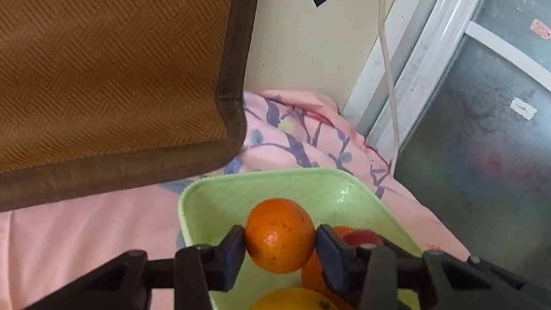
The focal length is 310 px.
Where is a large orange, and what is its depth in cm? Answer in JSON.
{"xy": [279, 231], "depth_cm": 13.3}
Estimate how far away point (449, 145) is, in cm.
42.3
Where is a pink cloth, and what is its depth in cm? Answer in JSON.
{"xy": [77, 233], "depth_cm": 18.9}
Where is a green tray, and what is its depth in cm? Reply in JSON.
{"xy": [213, 204], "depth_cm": 21.7}
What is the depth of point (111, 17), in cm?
21.5
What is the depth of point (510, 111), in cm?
33.4
